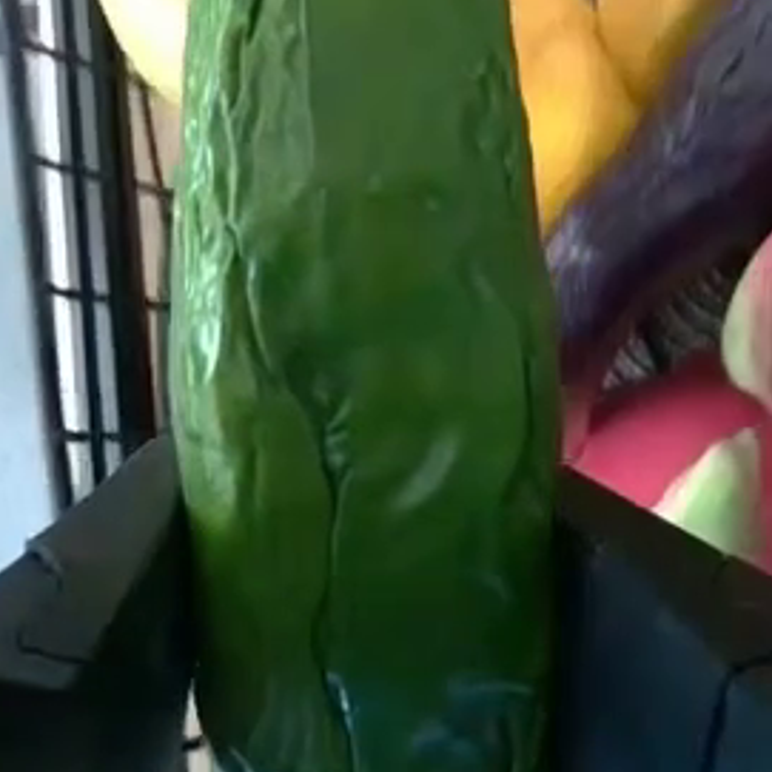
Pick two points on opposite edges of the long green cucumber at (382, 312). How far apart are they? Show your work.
Physical size ≈ 3.3 cm
Edge pixels: (172, 318), (551, 308)
Apparent size = √((551 − 172)² + (318 − 308)²) = 379 px
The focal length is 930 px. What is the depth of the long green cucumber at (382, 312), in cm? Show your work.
Depth = focal length × physical size ÷ apparent size = 930 × 3.3 ÷ 379 = 8.1 cm
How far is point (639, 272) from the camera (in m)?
0.154
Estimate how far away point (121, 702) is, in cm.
6.0
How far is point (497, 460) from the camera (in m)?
0.077
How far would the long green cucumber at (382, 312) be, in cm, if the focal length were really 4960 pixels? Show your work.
Depth = focal length × physical size ÷ apparent size = 4960 × 3.3 ÷ 379 = 43.2 cm
